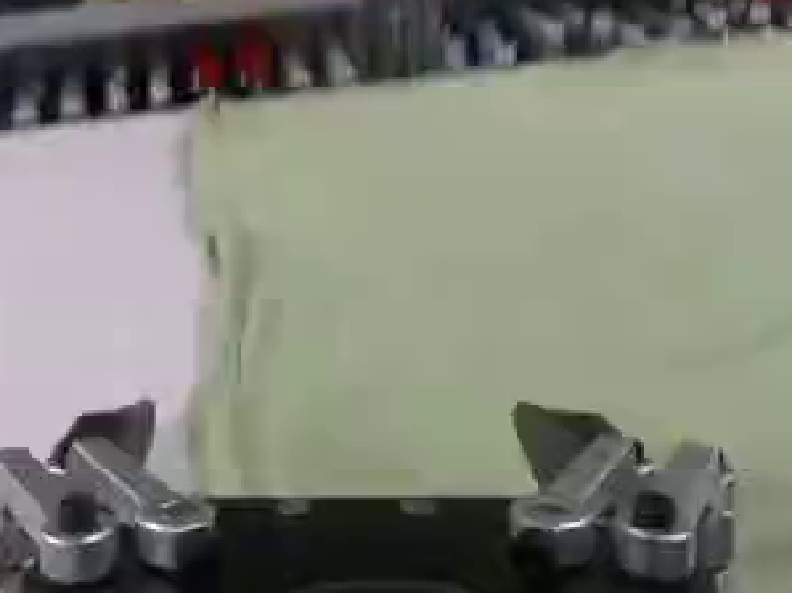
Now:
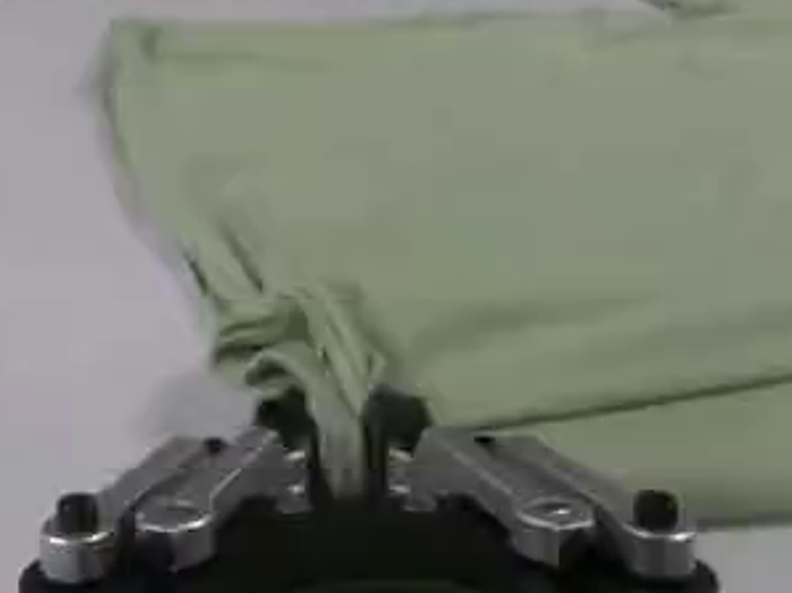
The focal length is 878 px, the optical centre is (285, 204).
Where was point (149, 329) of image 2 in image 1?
[181, 360]
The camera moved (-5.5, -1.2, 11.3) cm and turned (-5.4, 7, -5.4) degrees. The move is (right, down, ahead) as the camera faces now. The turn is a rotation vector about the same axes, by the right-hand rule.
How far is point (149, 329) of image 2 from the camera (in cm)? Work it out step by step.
In image 1: (181, 360)
Lens distortion: small
Without the rotation = (181, 360) rotated by (5.4, -7, 5.4) degrees = (61, 263)
Disparity in x = 61 - 149 = -88 px
Pixels from centre = 61 - 285 = -224 px
Depth = (focal length × move right - pixels from centre × move ahead) / disparity = (878 × (-5.5) - (-224) × 11.3) / (-88) = (-4829 - (-2531.2)) / (-88) = -2297.8 / (-88) = 26.1 cm
